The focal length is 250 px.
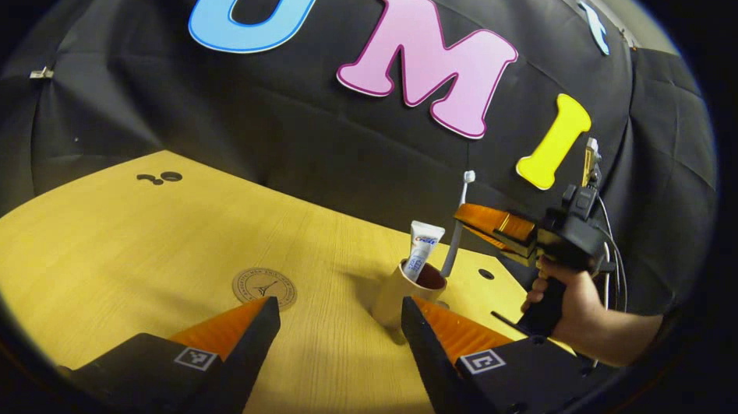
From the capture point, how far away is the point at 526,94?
0.457 meters

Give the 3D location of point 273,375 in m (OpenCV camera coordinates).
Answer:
(-0.092, 0.201, 0.187)

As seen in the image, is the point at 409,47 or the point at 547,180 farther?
the point at 547,180

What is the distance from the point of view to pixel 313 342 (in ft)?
0.830

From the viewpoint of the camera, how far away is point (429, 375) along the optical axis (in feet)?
0.281

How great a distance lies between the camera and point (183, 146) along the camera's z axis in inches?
18.79

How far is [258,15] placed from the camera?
1.047ft

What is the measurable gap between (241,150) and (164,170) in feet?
0.649

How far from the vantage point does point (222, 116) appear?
1.463ft

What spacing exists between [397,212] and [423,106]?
0.943 feet

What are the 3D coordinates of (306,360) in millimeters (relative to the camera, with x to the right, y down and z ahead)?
(-64, 198, 224)

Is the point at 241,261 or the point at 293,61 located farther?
the point at 293,61

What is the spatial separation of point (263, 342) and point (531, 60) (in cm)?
73.6

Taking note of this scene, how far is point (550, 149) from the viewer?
532 mm

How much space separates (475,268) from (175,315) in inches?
24.65

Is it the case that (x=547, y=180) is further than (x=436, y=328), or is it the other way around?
(x=547, y=180)

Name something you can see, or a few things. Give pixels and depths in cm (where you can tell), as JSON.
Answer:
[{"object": "coaster", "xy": [264, 288], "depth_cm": 29.8}, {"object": "desktop", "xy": [111, 248]}, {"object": "toothpaste", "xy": [423, 250], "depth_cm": 32.4}, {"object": "cup", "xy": [401, 295]}]

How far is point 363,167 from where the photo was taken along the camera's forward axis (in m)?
0.540
